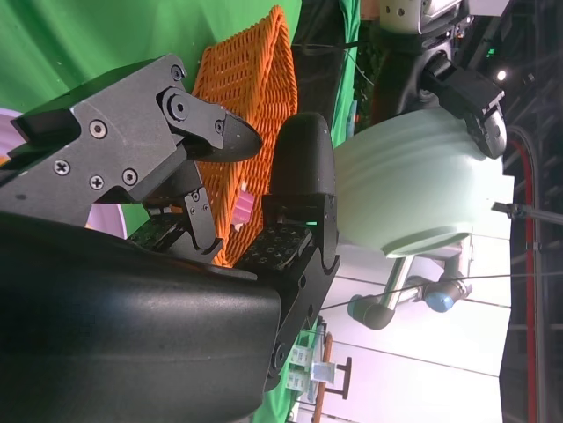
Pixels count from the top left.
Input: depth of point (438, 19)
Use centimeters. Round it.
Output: Looking through the camera, point (438, 19) is about 26 cm away.
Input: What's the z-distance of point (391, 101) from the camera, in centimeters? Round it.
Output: The range from the camera to point (391, 101) is 31 cm.
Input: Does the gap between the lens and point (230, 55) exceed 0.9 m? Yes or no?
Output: no
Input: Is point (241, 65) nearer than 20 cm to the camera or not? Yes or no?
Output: no
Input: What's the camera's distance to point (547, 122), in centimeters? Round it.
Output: Looking through the camera, point (547, 122) is about 405 cm away.
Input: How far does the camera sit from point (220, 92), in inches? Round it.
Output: Looking through the camera, point (220, 92) is about 14 in away.
